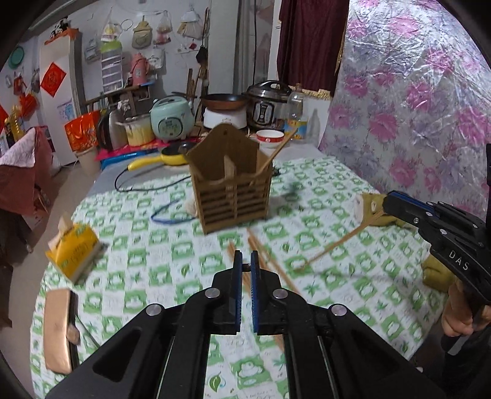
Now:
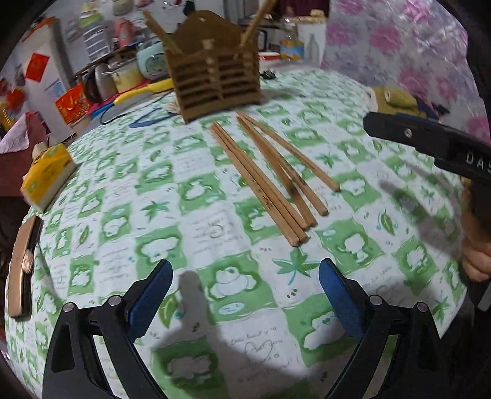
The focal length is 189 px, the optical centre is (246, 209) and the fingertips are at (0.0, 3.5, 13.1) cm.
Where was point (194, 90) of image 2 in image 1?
[214, 211]
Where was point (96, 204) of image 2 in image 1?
[140, 305]
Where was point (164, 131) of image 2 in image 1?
[187, 240]
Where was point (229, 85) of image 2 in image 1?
[243, 206]
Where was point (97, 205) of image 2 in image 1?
[140, 306]
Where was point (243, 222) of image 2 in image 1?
[255, 338]
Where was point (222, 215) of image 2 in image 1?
[243, 333]
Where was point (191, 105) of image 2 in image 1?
[211, 222]
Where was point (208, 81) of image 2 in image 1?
[226, 203]
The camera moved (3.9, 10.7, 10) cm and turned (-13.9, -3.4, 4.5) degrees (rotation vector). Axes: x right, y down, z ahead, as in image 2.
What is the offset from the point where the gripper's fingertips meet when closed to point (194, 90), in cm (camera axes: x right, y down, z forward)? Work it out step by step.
Same point in image 1: (214, 211)
Lens distortion: too large to triangulate
Depth ~ 24.2 cm
Right of the camera ~ -8.0 cm
Down from the camera ~ -18.3 cm
From the fingertips = (right, down, depth) - fingertips = (-8.0, -18.3, 24.2) - (0.0, 3.5, 13.1) = (-8.0, -21.8, 11.1) cm
Would the fingertips close on that exact spot? no
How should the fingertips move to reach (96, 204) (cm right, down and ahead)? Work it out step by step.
Same point in image 1: (140, 305)
Lens distortion: too large to triangulate
Depth ~ 17.5 cm
Right of the camera ~ -18.0 cm
Down from the camera ~ -0.5 cm
From the fingertips = (right, down, depth) - fingertips = (-18.0, -0.5, 17.5) - (0.0, 3.5, 13.1) = (-18.0, -4.0, 4.4) cm
Would the fingertips close on that exact spot? no
